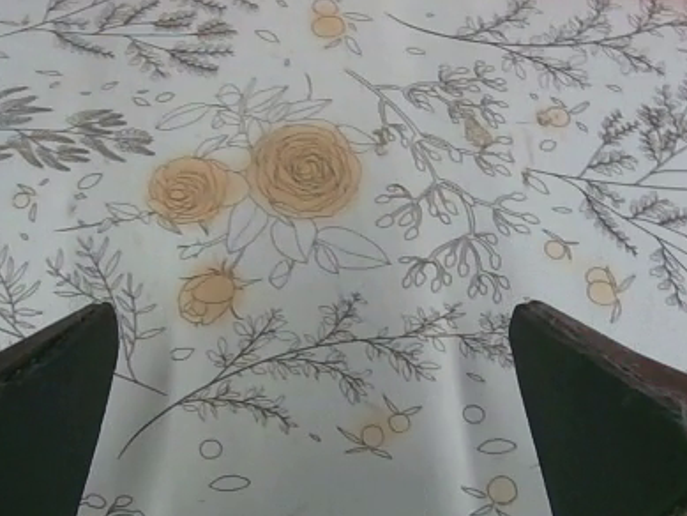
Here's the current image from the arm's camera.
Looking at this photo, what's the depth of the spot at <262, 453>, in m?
about 0.203 m
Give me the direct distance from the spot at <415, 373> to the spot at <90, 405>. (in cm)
about 10.9 cm
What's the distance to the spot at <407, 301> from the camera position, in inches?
about 8.9 in
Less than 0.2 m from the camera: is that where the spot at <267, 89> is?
no
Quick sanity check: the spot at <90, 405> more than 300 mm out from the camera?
no
